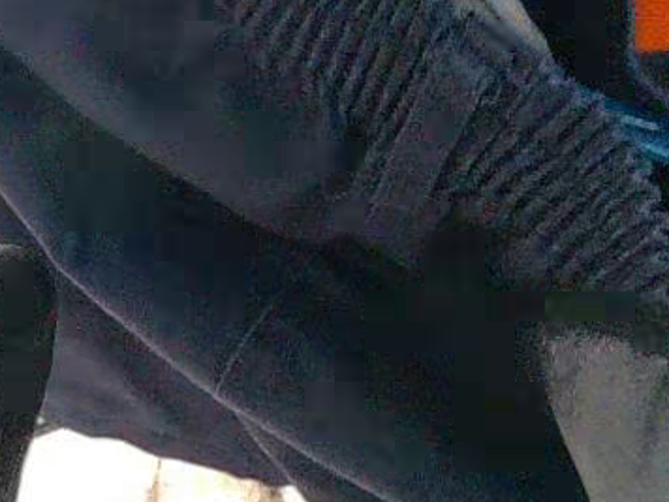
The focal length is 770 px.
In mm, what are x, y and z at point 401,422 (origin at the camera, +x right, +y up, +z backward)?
(10, -27, -119)

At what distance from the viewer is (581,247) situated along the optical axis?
0.098 m

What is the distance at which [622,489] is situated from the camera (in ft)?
0.277

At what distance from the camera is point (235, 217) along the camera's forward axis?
0.121 meters

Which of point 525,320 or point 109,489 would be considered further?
point 109,489

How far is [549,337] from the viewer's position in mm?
98

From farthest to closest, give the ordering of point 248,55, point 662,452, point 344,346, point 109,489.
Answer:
point 109,489 → point 344,346 → point 248,55 → point 662,452

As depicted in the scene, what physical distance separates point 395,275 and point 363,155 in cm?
2.4

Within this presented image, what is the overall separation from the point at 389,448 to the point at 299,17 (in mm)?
66

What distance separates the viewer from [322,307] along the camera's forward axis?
0.120 meters

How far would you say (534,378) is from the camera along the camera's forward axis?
113 mm

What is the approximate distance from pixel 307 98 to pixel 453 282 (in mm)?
35

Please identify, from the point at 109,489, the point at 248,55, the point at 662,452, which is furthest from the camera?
the point at 109,489

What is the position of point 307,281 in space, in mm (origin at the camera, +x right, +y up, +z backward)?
(-5, -5, -121)

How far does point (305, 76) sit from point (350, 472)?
0.208ft

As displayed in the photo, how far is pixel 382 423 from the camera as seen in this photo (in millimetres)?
119

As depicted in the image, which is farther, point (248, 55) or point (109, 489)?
point (109, 489)

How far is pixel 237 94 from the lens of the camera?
0.100 metres

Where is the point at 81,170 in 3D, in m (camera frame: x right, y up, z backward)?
(-0.042, 0.013, -0.121)

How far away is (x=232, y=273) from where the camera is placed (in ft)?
0.400

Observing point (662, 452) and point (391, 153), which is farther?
point (391, 153)
